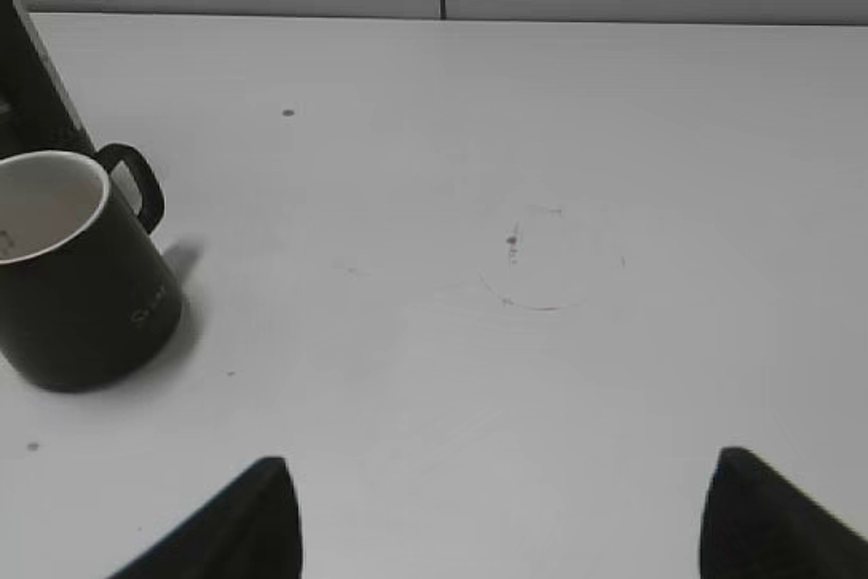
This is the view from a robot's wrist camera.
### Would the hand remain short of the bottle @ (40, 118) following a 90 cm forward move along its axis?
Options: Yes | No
No

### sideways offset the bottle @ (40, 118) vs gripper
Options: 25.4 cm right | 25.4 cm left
25.4 cm left

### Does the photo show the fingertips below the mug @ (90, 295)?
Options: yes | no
yes

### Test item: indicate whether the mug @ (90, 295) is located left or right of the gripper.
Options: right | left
left

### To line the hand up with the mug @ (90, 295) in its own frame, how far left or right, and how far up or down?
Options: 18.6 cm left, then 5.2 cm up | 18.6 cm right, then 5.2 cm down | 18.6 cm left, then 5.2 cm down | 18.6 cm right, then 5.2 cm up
18.6 cm left, then 5.2 cm down

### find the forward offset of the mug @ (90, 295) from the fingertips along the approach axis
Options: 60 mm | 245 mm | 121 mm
245 mm

